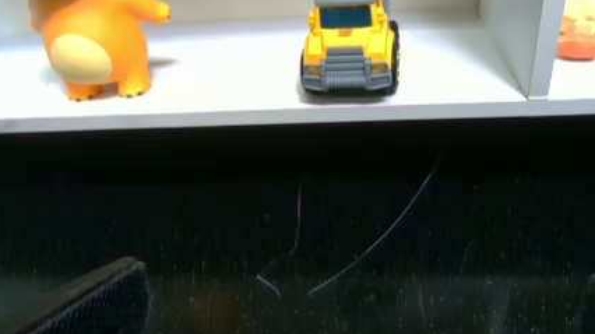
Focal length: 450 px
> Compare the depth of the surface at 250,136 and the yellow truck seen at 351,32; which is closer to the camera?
The yellow truck seen at 351,32
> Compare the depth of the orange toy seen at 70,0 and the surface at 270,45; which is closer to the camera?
The orange toy seen at 70,0
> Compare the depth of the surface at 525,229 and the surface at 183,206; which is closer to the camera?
The surface at 525,229
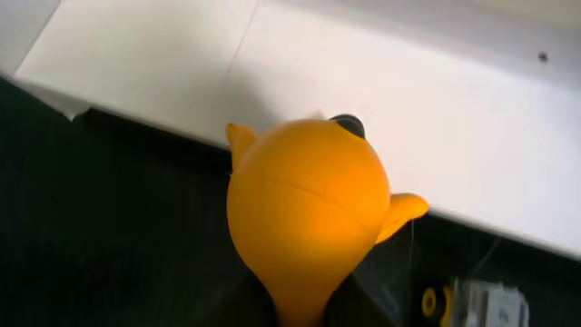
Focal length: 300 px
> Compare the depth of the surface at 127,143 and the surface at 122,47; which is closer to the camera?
The surface at 122,47
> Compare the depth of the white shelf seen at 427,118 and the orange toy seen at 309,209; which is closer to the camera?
The orange toy
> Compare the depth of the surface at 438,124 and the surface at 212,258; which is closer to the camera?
The surface at 438,124
